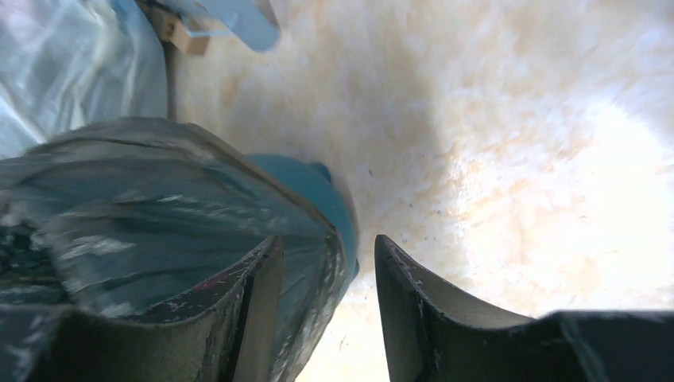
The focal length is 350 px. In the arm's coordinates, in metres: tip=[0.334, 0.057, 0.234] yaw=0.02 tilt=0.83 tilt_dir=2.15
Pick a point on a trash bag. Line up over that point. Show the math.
Trash bag: pixel (139, 206)
Going straight down, the gripper lands at: (444, 176)
Error right in the image ≈ -0.095 m
Error up in the image ≈ 0.009 m (measured in the arm's xy plane; from this camera angle, the point appears below the landing spot)
Image right, in the arm's axes = (cos(yaw), sin(yaw)) = (cos(0.02), sin(0.02)) = (1.000, 0.020)
Image up, in the arm's axes = (-sin(yaw), cos(yaw)) = (-0.020, 1.000)
Move = error right × image right + error up × image up = -0.095 × (1.000, 0.020) + 0.009 × (-0.020, 1.000) = (-0.095, 0.007) m
Goal = tip + move = (0.334, 0.057) + (-0.095, 0.007) = (0.239, 0.064) m
Distance to move = √((-0.095)² + 0.007²) = 0.095 m
Lined up before moving (within 0.02 m)? 0.095 ≥ 0.02, so no
